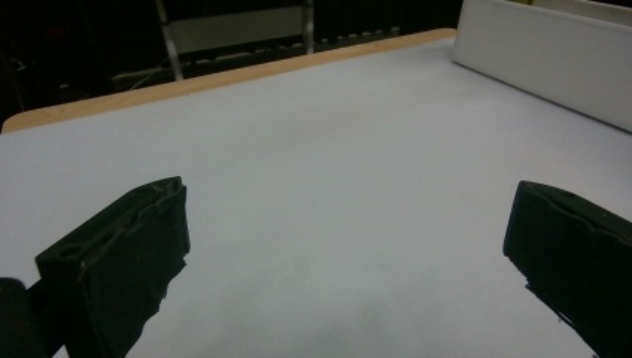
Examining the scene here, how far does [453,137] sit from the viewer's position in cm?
32.9

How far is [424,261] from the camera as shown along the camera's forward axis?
0.698ft

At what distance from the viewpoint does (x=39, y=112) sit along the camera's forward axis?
0.398 m

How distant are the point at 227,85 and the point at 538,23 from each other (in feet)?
1.251

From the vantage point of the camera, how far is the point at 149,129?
1.096 ft

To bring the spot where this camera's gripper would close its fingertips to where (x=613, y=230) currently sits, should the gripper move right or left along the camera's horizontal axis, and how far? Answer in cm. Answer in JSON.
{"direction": "right", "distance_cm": 4.8}

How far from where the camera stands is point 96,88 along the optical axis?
1.474 metres

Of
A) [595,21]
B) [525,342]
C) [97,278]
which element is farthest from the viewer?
[595,21]

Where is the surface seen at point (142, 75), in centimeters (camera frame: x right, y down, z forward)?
(-104.3, -62.5, 193.0)

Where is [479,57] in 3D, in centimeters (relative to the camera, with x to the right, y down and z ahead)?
(22.8, -17.1, 45.0)

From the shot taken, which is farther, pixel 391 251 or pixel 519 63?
pixel 519 63

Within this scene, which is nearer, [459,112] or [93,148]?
[93,148]

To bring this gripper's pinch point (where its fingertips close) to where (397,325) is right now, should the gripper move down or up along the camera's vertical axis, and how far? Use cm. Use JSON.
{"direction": "down", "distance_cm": 7.4}

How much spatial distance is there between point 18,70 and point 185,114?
144.6 centimetres

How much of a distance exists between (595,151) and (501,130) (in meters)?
0.085

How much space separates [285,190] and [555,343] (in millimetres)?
196

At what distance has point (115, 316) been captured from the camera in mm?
61

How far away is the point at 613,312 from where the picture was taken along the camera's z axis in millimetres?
62

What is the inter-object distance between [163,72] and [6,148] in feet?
6.045

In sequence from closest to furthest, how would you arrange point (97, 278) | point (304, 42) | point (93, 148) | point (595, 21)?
point (97, 278)
point (93, 148)
point (595, 21)
point (304, 42)

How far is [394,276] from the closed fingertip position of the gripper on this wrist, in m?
0.112

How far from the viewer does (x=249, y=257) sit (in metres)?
0.213

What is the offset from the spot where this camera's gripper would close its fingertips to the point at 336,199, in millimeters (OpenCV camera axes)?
(6, 8, 144)

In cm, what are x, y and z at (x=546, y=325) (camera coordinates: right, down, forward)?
(12.9, 8.2, 18.0)

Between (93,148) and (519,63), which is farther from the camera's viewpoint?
(519,63)

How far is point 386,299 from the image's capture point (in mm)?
192

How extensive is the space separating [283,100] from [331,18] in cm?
231.4
